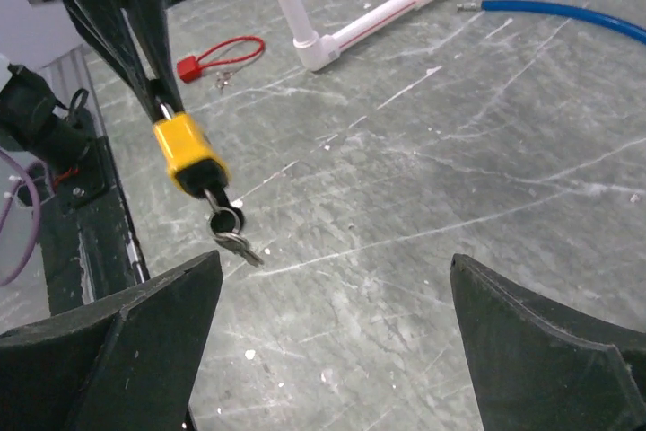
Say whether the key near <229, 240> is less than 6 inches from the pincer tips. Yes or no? yes
